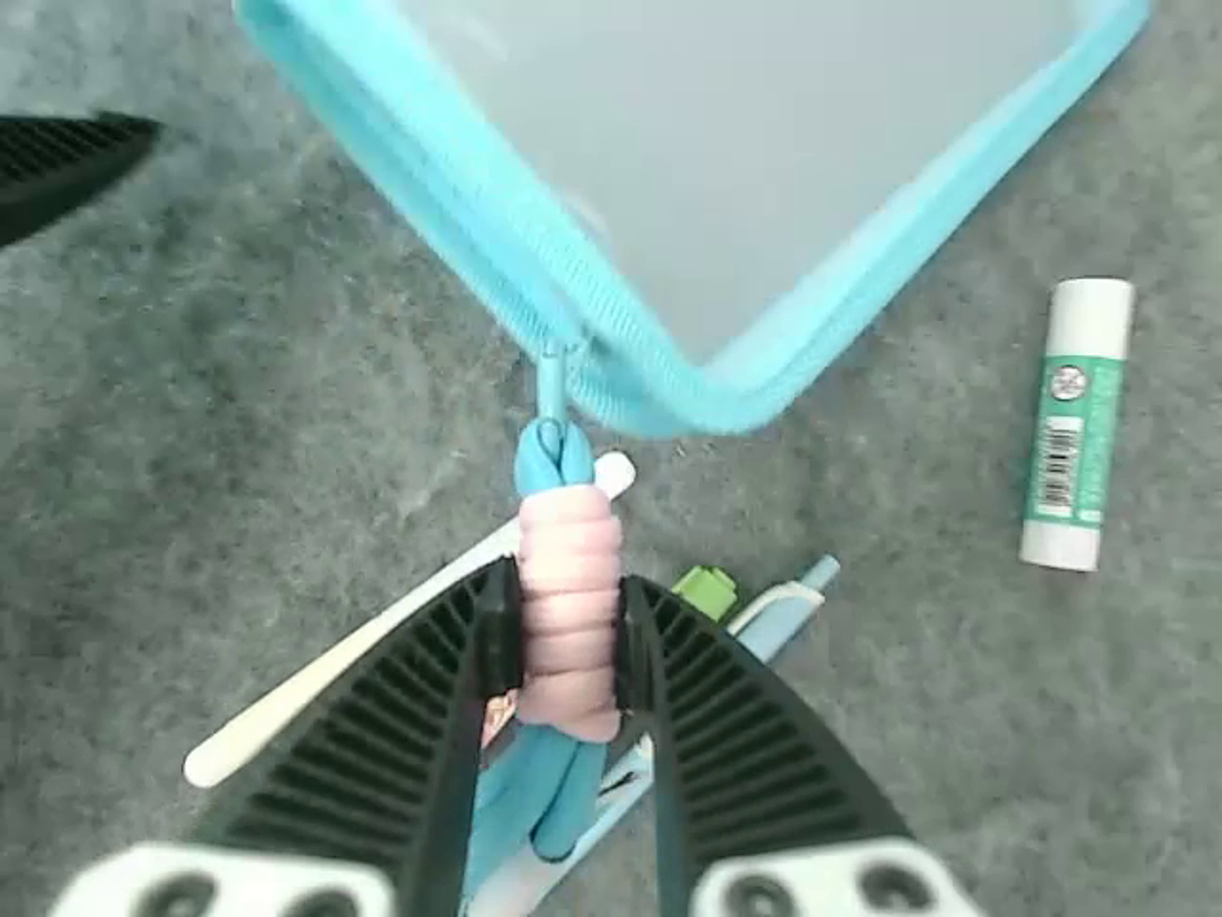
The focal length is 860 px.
Figure out the length of the glue stick. Tell me briefly.
Looks like 0.082 meters.
